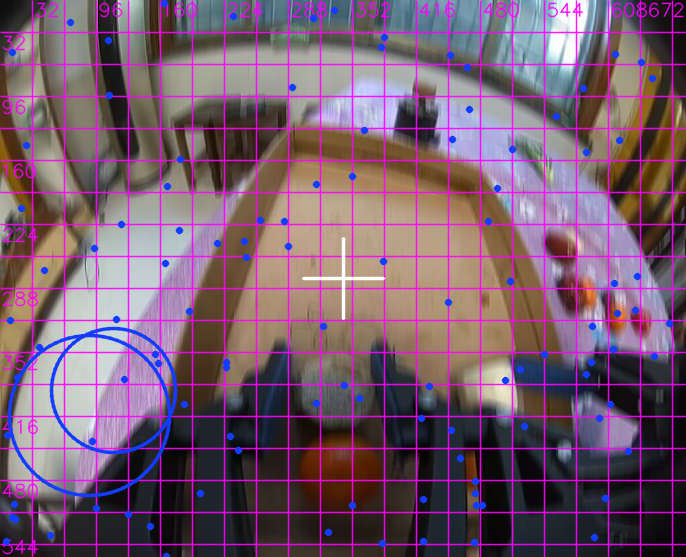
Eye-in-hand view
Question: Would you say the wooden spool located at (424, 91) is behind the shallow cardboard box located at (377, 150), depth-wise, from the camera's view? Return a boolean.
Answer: True

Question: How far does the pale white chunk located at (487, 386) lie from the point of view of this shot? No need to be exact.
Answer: Roughly 103 mm.

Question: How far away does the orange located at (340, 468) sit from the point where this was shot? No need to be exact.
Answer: Roughly 80 mm.

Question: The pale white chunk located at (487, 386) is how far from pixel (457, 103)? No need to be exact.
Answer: Roughly 1391 mm.

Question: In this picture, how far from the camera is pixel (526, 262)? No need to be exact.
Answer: Roughly 165 mm.

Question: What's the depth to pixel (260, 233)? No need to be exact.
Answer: Roughly 174 mm.

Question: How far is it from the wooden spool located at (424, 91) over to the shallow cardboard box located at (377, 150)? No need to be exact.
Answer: Roughly 159 mm.

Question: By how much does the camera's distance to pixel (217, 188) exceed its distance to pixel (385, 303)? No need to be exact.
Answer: Roughly 1203 mm.

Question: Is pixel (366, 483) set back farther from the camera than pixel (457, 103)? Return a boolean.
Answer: False

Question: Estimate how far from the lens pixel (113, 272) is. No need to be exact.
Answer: Roughly 998 mm.

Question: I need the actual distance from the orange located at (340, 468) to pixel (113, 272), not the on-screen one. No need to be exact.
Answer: Roughly 1428 mm.

